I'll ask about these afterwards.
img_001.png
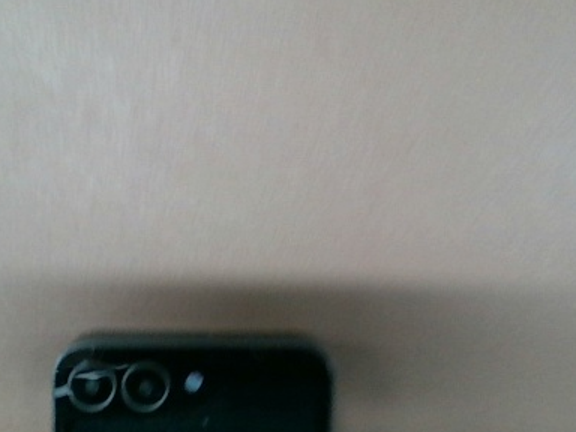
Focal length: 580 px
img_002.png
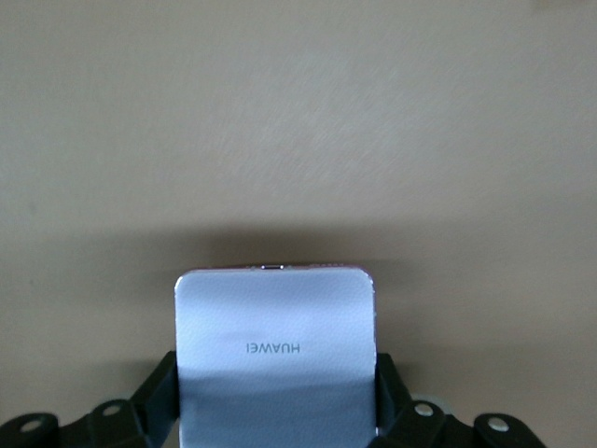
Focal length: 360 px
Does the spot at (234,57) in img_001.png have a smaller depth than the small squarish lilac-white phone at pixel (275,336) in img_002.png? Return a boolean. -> False
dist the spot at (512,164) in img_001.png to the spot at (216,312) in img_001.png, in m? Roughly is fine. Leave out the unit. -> 0.09
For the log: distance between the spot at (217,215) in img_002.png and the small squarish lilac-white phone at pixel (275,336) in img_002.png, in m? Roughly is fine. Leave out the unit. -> 0.06
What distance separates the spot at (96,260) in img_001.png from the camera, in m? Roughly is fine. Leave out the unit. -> 0.15
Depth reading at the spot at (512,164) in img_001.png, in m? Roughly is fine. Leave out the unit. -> 0.17
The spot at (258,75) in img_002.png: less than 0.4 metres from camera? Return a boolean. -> True
